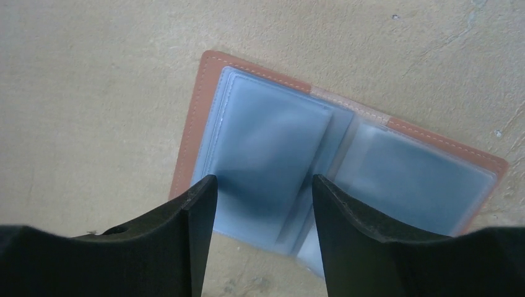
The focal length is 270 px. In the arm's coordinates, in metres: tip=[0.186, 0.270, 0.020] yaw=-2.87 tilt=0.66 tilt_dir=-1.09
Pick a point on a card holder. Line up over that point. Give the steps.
Card holder: at (266, 136)
Where the gripper would land: (265, 177)
Gap right in the image: about 0.000 m
Gap up in the image: about 0.024 m
Image right, in the arm's axes = (cos(yaw), sin(yaw)) = (cos(-2.87), sin(-2.87)) = (-0.963, -0.268)
Image up, in the arm's axes = (-sin(yaw), cos(yaw)) = (0.268, -0.963)
Move = gap right * image right + gap up * image up = 0.000 * (-0.963, -0.268) + 0.024 * (0.268, -0.963) = (0.006, -0.023) m
New position = tip + move = (0.186, 0.270) + (0.006, -0.023) = (0.192, 0.247) m
Length of the move = sqrt(0.006^2 + (-0.023)^2) = 0.024 m
Lined up already (within 0.02 m)? 0.024 >= 0.02, so no
